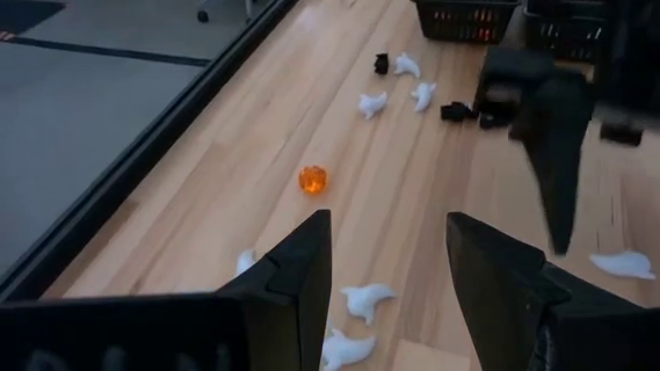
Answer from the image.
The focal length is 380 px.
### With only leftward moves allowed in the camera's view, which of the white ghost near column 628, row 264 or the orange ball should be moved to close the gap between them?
the white ghost

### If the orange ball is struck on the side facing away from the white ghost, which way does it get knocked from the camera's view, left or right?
right

